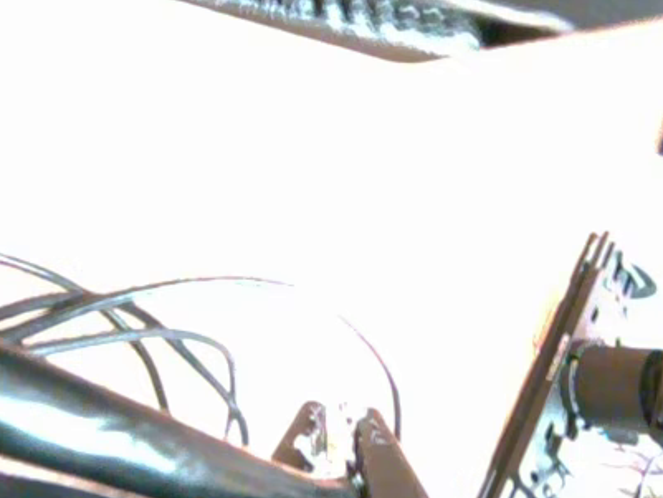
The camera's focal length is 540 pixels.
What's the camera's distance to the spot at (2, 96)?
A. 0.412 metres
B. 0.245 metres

B.

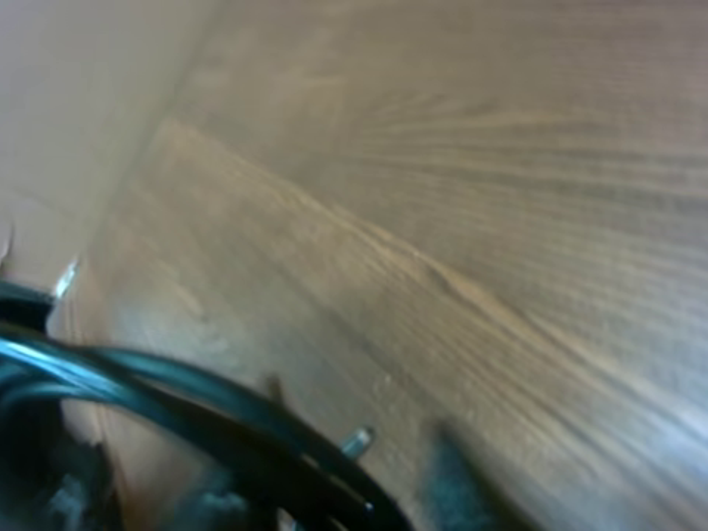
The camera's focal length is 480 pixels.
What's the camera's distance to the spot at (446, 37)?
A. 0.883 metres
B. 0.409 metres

B.

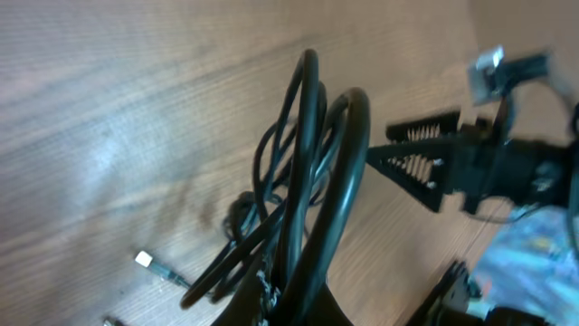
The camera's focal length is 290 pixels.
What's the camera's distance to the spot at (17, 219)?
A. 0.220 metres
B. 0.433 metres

A.

